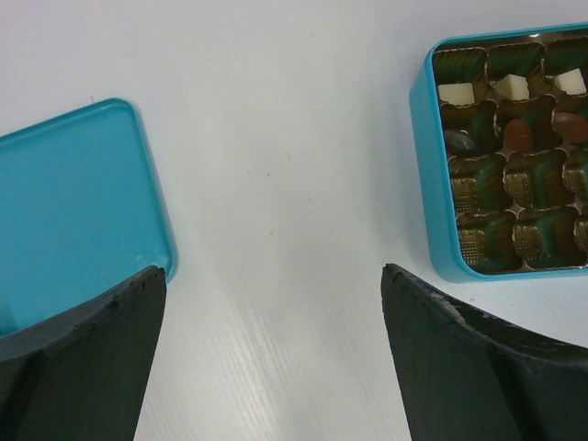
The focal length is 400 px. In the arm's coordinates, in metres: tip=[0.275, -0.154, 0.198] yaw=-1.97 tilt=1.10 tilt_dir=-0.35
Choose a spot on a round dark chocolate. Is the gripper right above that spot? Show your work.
Round dark chocolate: at (572, 126)
Where the gripper would land: (300, 292)
Gap right in the image ≈ 0.210 m
Gap up in the image ≈ 0.117 m
Image right, in the arm's axes = (cos(yaw), sin(yaw)) = (cos(-1.97), sin(-1.97)) = (-0.389, -0.921)
Image up, in the arm's axes = (-sin(yaw), cos(yaw)) = (0.921, -0.389)
Move = gap right × image right + gap up × image up = 0.210 × (-0.389, -0.921) + 0.117 × (0.921, -0.389) = (0.026, -0.239) m
Target = tip + move = (0.275, -0.154) + (0.026, -0.239) = (0.301, -0.393) m
Distance to move = √(0.026² + (-0.239)²) = 0.240 m
Lined up (within 0.02 m)? 0.240 ≥ 0.02, so no
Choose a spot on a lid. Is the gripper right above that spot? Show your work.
Lid: at (63, 229)
Where the gripper would land: (300, 292)
Gap right in the image ≈ -0.215 m
Gap up in the image ≈ 0.059 m
Image right, in the arm's axes = (cos(yaw), sin(yaw)) = (cos(-1.97), sin(-1.97)) = (-0.389, -0.921)
Image up, in the arm's axes = (-sin(yaw), cos(yaw)) = (0.921, -0.389)
Move = gap right × image right + gap up × image up = -0.215 × (-0.389, -0.921) + 0.059 × (0.921, -0.389) = (0.138, 0.175) m
Target = tip + move = (0.275, -0.154) + (0.138, 0.175) = (0.413, 0.021) m
Distance to move = √(0.138² + 0.175²) = 0.223 m
Lined up (within 0.02 m)? 0.223 ≥ 0.02, so no
